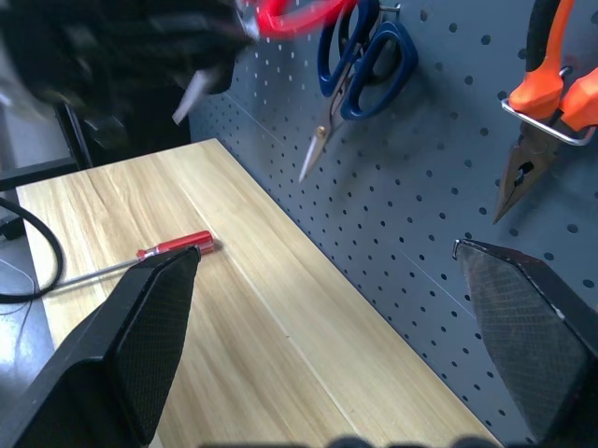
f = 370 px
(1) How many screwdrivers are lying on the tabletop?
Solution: One screwdriver
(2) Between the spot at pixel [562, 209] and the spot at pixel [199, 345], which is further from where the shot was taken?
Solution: the spot at pixel [199, 345]
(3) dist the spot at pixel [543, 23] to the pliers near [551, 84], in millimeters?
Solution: 26 millimetres
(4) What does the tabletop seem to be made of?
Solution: It seems to be made of light-coloured wood.
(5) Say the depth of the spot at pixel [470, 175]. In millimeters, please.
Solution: 251 millimetres
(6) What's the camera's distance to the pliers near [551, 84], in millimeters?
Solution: 154 millimetres
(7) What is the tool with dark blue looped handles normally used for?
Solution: It is used for cutting things such as paper or string.
